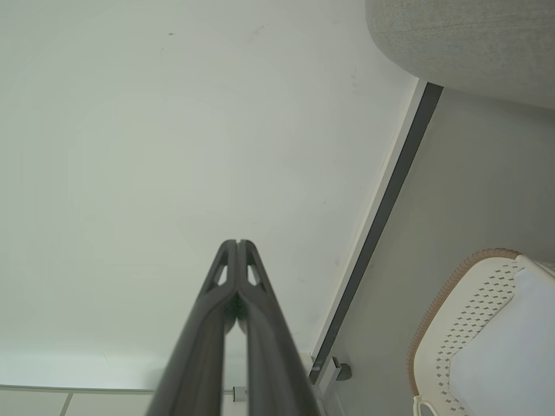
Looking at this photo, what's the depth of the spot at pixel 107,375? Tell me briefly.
Somewhere near 94cm.
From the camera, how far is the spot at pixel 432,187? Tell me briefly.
Estimated at 70cm.
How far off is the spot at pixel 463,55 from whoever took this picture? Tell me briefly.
The depth is 26cm.
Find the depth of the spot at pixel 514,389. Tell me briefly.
Depth: 41cm.
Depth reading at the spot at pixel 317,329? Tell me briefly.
The spot at pixel 317,329 sits about 103cm away.
